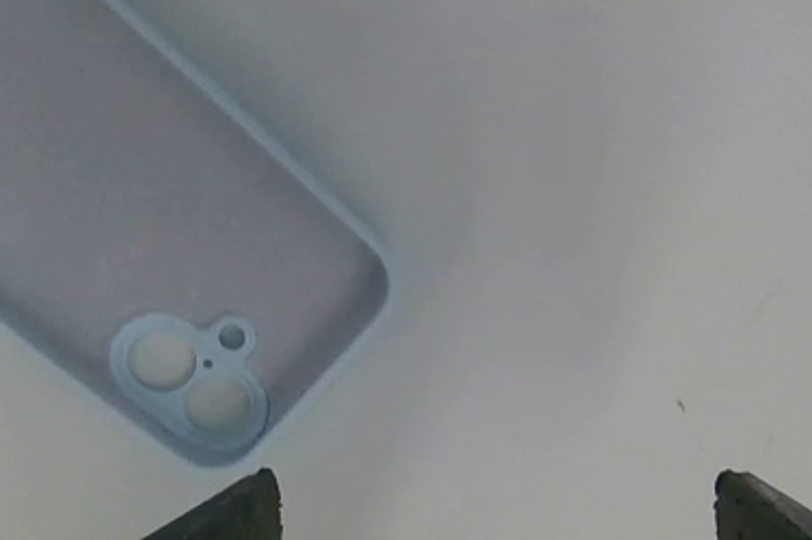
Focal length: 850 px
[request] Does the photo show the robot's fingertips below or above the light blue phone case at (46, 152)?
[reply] below
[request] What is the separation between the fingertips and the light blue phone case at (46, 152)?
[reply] approx 13.6cm
